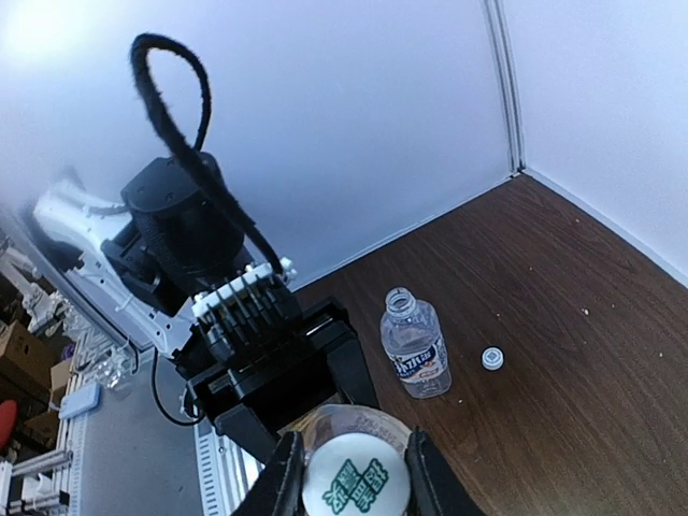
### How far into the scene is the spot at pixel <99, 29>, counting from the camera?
0.392 metres

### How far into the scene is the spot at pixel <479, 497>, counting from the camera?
0.349 metres

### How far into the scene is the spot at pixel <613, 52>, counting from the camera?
0.392 metres

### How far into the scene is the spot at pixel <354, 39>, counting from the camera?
0.545 metres

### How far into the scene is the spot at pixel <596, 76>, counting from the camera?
0.453 metres

